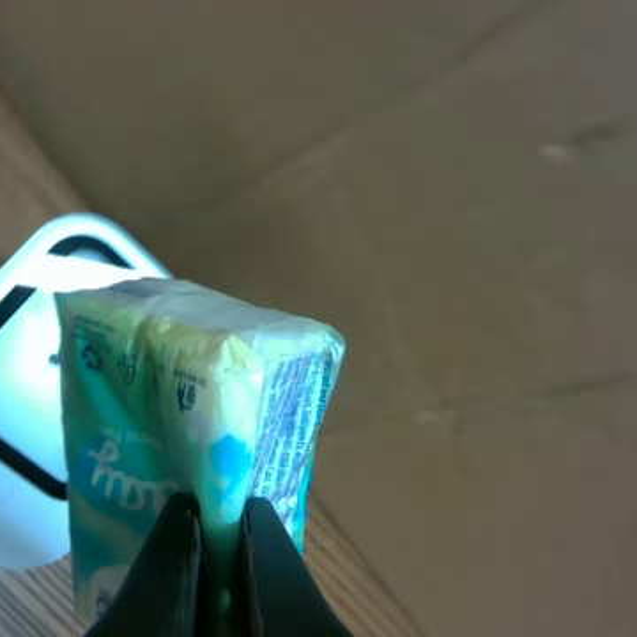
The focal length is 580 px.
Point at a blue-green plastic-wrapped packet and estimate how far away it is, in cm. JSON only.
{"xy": [199, 372], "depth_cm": 8.8}
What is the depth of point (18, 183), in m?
0.304
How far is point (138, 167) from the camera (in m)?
0.301
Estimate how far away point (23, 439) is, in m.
0.203
